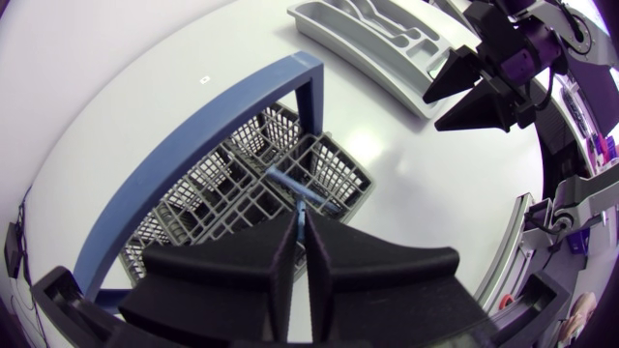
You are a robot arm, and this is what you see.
- So which is further, the surface at x=122, y=175 or the surface at x=185, y=306?
- The surface at x=122, y=175 is farther.
- Please tell me the depth of the surface at x=177, y=87 as seen from the camera.
- Around 0.370 metres.
- what's the real distance the surface at x=122, y=175 to the surface at x=177, y=87
- Close to 0.200 metres.
- Check which of the surface at x=152, y=75 and the surface at x=390, y=146 is farther from the camera.
- The surface at x=152, y=75 is more distant.
- Does the surface at x=464, y=228 lie farther from the camera than the surface at x=189, y=131? Return a boolean.
- True
- Based on this photo, what's the distance between the surface at x=185, y=306 and the surface at x=464, y=228?
- Looks like 0.378 metres.
